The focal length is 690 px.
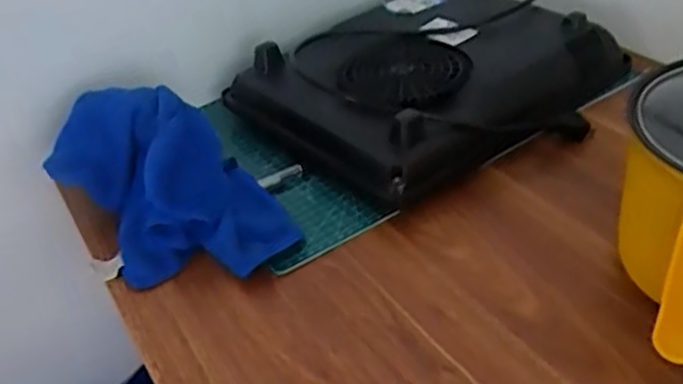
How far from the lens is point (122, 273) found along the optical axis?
55.8 centimetres

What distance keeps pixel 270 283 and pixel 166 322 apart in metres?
0.083

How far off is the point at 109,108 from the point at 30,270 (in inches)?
9.54

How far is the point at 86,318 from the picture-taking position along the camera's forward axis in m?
0.828

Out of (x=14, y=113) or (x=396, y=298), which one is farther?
(x=14, y=113)

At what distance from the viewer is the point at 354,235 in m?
0.565

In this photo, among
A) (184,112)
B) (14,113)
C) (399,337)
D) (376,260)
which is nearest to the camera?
(399,337)

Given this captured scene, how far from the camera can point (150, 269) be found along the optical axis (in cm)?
54.9

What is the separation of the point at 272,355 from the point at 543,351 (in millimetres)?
184

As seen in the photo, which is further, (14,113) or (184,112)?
(14,113)

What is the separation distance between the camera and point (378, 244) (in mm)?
553

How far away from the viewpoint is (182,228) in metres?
0.558

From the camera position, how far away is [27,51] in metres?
0.535

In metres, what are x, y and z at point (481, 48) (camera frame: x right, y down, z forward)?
(0.138, -0.141, 0.686)

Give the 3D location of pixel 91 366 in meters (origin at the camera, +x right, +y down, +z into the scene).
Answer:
(-0.322, 0.225, 0.877)

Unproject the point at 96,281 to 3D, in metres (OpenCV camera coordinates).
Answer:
(-0.286, 0.104, 0.798)

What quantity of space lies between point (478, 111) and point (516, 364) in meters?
0.253

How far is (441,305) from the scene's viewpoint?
1.624 feet

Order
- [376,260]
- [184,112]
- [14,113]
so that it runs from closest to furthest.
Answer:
[376,260]
[184,112]
[14,113]

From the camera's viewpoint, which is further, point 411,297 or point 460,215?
point 460,215

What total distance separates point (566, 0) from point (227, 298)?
19.90 inches

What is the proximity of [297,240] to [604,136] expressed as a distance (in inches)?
12.26

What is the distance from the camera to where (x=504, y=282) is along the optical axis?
50.2 centimetres
